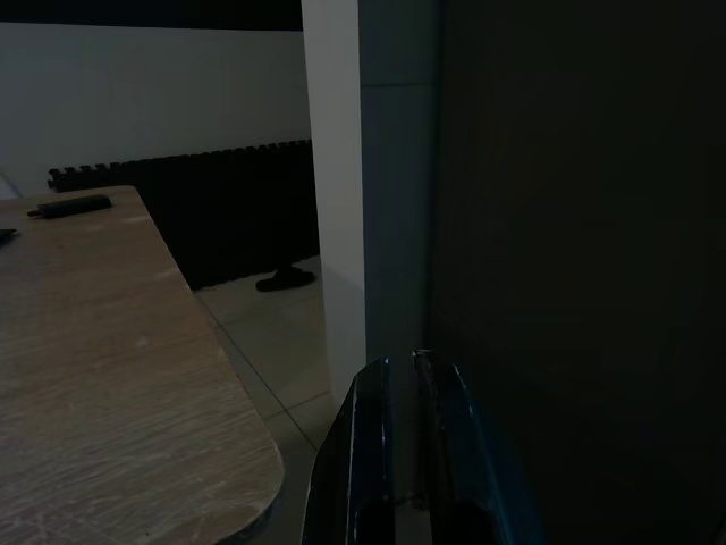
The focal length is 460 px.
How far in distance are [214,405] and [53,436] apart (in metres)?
0.082

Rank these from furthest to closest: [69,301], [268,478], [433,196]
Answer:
[433,196] → [69,301] → [268,478]

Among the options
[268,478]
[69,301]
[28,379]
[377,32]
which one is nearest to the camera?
[268,478]

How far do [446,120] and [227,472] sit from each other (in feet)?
1.708

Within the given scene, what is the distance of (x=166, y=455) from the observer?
0.225 metres

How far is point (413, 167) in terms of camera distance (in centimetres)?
64.4

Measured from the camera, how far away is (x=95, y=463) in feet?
0.729

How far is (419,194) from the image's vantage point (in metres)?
0.671

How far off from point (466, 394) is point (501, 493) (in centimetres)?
2.1

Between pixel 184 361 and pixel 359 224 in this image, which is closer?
pixel 184 361

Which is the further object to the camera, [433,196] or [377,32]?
[433,196]

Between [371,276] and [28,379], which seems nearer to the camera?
[28,379]

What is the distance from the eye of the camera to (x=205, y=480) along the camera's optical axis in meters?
0.209

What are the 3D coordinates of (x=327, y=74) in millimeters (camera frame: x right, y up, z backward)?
(-45, 264, -618)

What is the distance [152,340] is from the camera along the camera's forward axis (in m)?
0.329

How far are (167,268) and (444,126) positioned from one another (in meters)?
0.394

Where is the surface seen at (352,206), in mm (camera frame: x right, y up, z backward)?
(-12, 90, -657)

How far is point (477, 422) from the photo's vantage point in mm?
79

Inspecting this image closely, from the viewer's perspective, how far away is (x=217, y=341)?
32.4cm

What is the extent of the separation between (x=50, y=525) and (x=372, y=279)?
541 millimetres

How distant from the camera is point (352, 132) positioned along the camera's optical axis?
23.51 inches

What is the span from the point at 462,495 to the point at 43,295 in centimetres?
44.1

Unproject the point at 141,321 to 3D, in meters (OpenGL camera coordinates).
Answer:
(-0.170, -0.041, -0.353)
